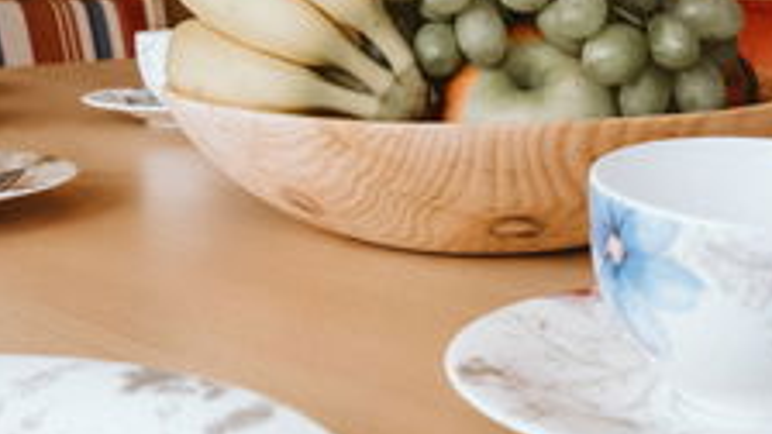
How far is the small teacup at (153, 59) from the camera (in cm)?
92.5
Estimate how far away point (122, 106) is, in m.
0.992
